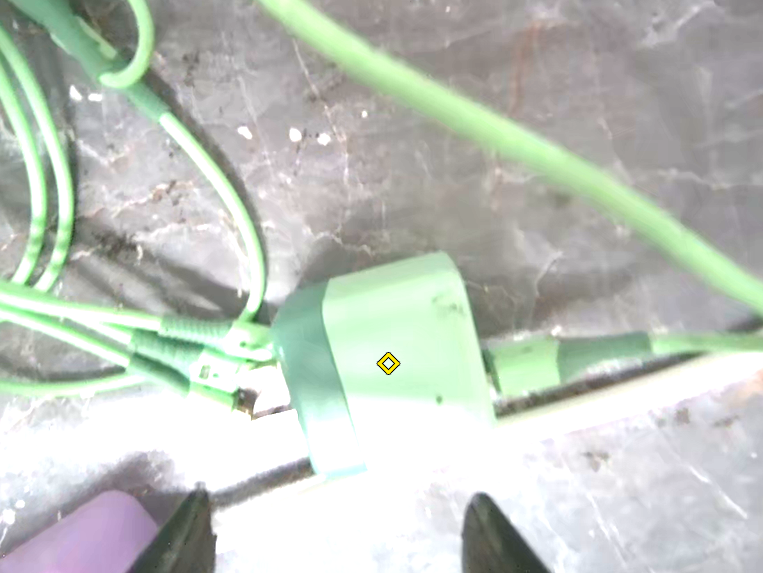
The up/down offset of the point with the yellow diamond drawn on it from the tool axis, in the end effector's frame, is 0.7 in up.
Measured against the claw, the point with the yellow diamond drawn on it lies right.
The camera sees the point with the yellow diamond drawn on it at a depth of 4.2 in.
